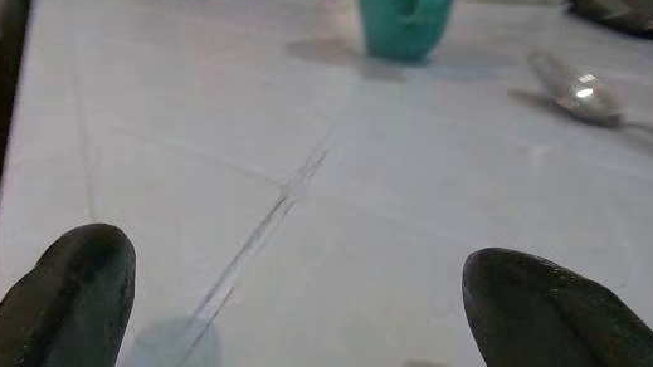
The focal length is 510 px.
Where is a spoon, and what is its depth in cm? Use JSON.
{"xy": [576, 91], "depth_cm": 28.6}
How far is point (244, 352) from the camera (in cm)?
12.1
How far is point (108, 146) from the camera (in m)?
0.210
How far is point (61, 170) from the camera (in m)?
0.190
